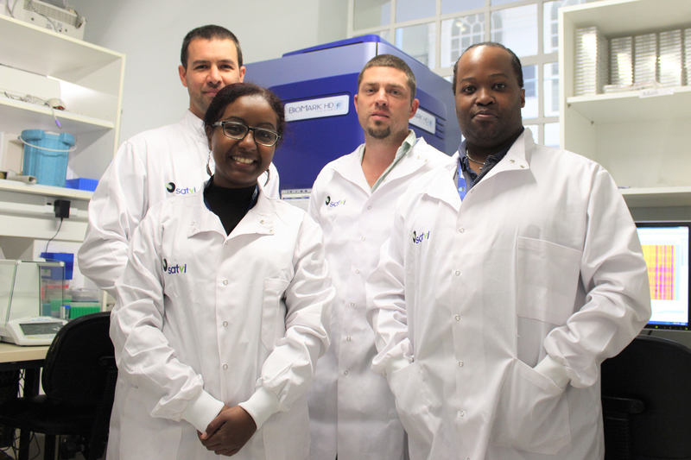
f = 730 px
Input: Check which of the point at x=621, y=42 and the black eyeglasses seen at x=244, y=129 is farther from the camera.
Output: It's the point at x=621, y=42.
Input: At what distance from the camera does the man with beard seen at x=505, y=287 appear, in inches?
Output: 58.2 in from the camera.
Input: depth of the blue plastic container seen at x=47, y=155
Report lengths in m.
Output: 2.943 m, roughly.
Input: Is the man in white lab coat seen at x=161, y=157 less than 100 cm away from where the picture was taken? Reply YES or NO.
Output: NO
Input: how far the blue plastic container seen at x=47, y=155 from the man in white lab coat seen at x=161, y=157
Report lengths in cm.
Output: My estimate is 126.9 cm.
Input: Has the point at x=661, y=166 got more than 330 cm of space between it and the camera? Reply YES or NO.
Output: NO
